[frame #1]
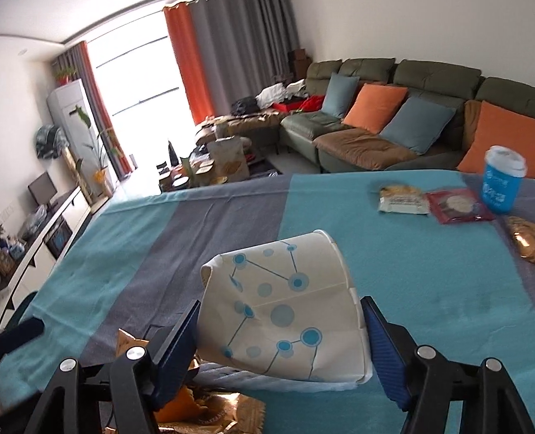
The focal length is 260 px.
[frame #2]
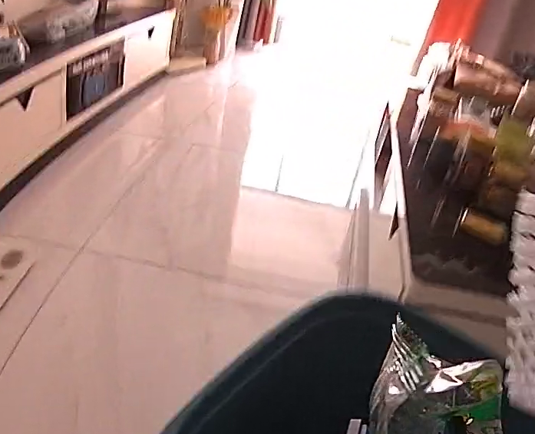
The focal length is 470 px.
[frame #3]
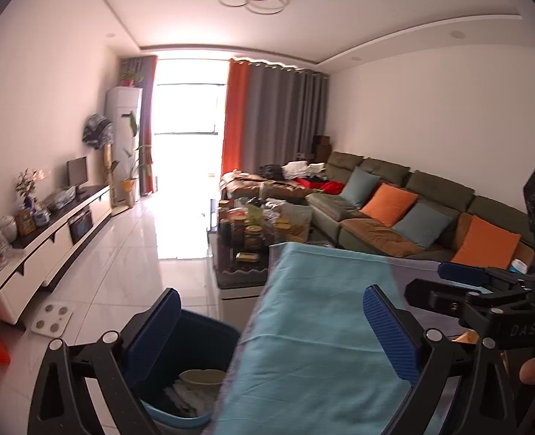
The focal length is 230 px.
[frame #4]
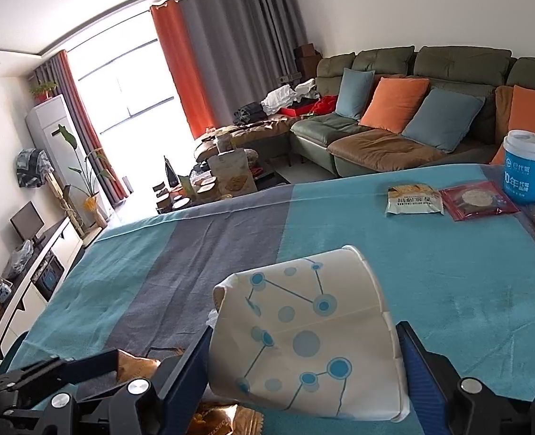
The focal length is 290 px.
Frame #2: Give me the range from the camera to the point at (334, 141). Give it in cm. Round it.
The estimated depth of the point at (334, 141) from the camera is 259 centimeters.
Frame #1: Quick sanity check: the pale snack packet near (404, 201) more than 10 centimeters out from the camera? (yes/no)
Yes.
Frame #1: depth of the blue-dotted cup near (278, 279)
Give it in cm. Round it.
The blue-dotted cup near (278, 279) sits 11 centimeters from the camera.
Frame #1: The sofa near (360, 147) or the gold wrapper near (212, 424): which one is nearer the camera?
Out of the sofa near (360, 147) and the gold wrapper near (212, 424), closest to the camera is the gold wrapper.
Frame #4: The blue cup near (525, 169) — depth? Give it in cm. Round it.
The distance from the camera to the blue cup near (525, 169) is 21 centimeters.
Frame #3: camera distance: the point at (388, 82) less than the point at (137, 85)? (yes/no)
Yes.
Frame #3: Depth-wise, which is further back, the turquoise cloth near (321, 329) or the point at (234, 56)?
Depth comparison of the turquoise cloth near (321, 329) and the point at (234, 56): the farther is the point at (234, 56).
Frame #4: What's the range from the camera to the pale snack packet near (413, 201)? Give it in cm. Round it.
Along the camera's viewing axis, the pale snack packet near (413, 201) is 28 centimeters out.
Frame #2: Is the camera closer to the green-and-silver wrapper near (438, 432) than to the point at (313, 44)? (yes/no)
Yes.
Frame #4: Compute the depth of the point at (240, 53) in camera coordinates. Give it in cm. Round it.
From where the picture was taken, the point at (240, 53) is about 415 centimeters away.
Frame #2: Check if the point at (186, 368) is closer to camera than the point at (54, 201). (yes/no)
Yes.
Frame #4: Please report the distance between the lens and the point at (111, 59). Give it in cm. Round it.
By my estimate, the point at (111, 59) is 368 centimeters from the camera.
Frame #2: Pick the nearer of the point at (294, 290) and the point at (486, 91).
For the point at (294, 290) versus the point at (486, 91), closer to the camera is the point at (294, 290).
